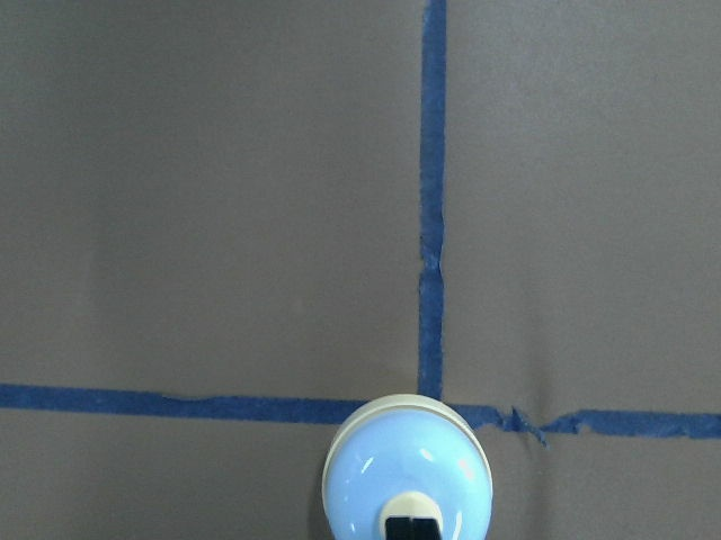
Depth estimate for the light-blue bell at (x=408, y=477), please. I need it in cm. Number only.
17
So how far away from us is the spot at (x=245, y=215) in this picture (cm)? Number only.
22
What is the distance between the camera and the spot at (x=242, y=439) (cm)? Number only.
21
